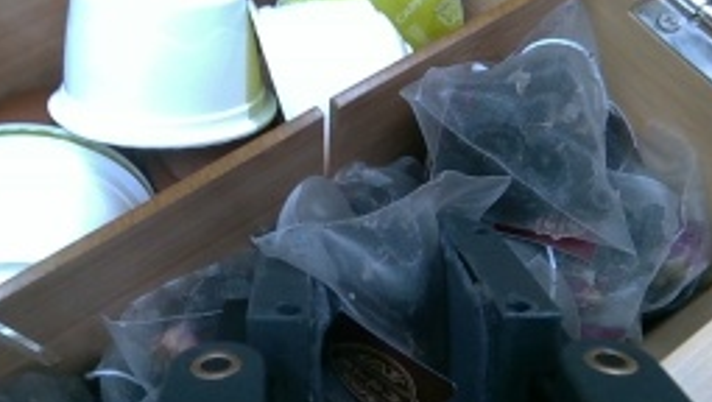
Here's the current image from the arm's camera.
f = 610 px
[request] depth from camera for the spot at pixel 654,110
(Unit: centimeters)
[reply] 13.5
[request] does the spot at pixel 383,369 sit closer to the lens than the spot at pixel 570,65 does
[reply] Yes.
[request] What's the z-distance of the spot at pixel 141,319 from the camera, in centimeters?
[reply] 11.4
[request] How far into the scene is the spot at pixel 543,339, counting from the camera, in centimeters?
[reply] 7.4
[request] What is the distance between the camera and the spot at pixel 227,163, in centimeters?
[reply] 10.7
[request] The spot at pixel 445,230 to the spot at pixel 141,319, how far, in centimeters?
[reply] 6.2
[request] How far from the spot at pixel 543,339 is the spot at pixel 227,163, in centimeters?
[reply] 6.1
